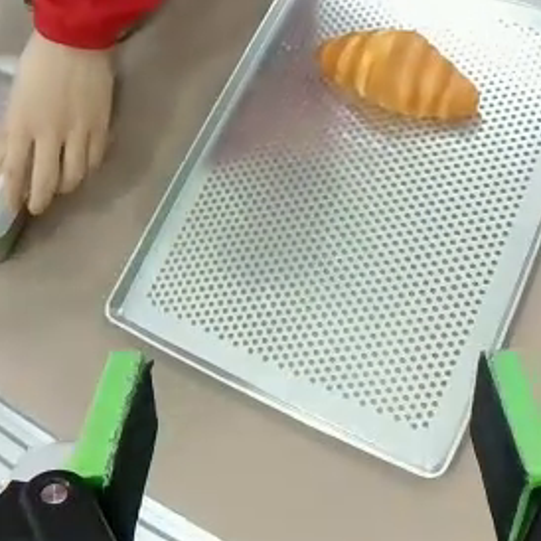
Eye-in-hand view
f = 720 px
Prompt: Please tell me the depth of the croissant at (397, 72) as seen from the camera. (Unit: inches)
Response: about 22.2 inches

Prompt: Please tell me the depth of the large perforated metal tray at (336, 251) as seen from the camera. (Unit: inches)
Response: about 22.1 inches

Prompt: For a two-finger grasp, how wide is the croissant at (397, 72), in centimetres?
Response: about 6.6 centimetres

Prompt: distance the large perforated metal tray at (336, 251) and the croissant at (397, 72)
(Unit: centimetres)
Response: about 15.1 centimetres

